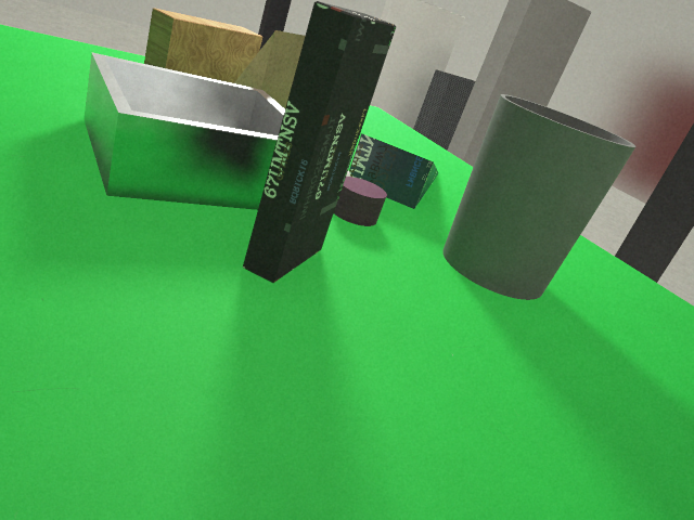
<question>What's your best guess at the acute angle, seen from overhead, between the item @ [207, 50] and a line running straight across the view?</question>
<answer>about 50°</answer>
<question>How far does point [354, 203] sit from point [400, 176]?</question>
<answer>about 8.4 cm</answer>
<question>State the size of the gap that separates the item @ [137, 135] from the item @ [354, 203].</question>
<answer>about 2.2 cm</answer>
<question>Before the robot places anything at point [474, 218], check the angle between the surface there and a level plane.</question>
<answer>about 87°</answer>
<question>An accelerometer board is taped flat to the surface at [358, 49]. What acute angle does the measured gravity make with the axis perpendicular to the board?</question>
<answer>about 90°</answer>
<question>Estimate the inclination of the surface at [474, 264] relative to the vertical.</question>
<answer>about 4°</answer>
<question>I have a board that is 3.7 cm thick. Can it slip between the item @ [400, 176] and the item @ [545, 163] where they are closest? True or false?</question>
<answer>true</answer>
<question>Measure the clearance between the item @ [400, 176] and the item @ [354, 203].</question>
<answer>about 4.8 cm</answer>
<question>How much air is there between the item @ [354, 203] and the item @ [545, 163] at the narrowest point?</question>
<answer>about 4.8 cm</answer>
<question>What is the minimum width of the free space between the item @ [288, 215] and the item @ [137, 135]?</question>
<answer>about 3.4 cm</answer>
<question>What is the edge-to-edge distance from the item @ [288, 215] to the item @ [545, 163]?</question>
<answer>about 8.8 cm</answer>
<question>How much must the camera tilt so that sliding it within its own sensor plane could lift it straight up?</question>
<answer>about 25°</answer>
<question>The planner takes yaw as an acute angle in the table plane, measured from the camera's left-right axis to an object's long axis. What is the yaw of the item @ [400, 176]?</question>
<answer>about 73°</answer>
